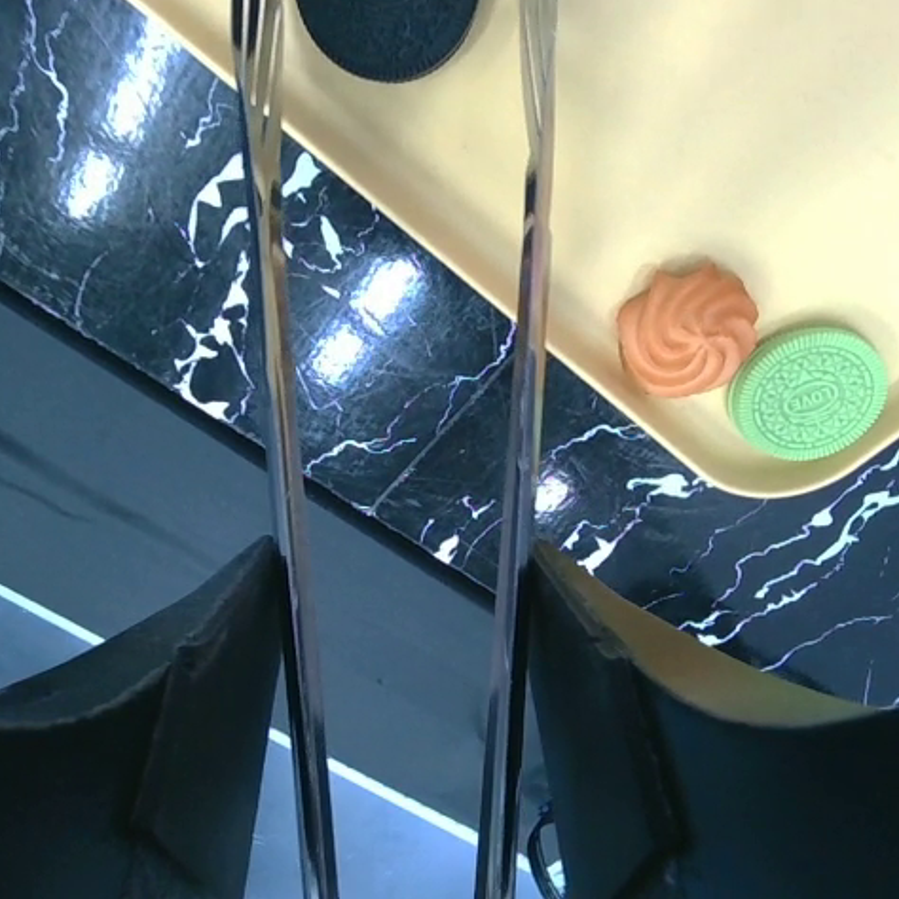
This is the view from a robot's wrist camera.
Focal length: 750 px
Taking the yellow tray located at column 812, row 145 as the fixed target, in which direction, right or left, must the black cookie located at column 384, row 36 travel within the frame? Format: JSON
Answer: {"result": "right"}
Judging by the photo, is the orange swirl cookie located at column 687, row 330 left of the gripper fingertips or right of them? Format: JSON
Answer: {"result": "right"}
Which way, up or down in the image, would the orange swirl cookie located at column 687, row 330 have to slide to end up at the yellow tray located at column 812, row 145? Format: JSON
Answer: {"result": "up"}
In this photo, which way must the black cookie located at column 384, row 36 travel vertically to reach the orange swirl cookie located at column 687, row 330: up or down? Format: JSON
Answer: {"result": "down"}
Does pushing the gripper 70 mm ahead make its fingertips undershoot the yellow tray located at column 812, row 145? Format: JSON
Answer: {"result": true}
